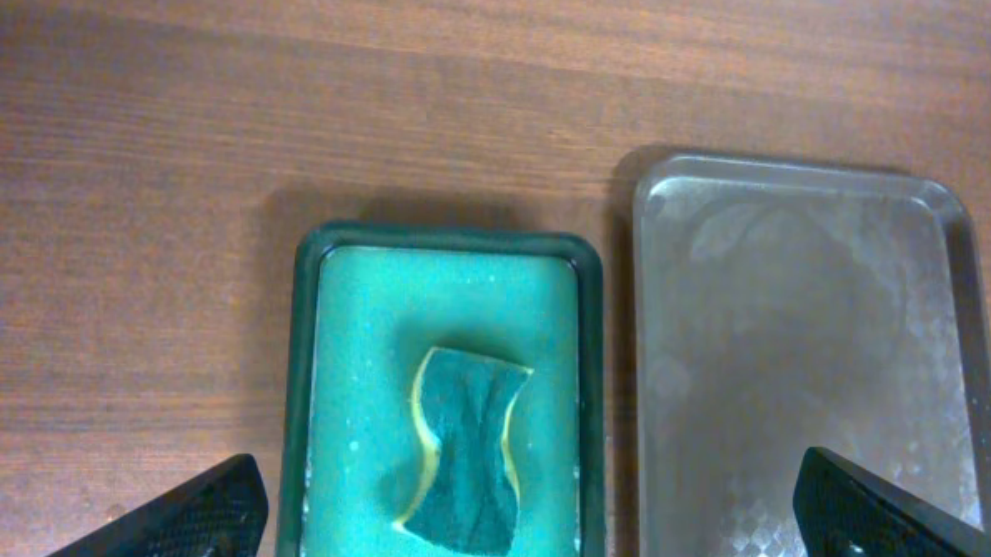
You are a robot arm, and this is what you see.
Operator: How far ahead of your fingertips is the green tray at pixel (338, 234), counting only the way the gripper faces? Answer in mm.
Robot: 252 mm
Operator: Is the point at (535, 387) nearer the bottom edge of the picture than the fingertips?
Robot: no
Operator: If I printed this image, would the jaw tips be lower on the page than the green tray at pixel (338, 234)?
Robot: yes
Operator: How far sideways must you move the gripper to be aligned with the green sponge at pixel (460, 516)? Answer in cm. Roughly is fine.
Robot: 4 cm to the left
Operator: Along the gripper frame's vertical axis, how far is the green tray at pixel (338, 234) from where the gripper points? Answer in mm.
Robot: 45 mm down
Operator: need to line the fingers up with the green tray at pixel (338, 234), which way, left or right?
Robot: left
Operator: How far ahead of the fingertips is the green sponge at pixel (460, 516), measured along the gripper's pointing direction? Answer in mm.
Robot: 157 mm
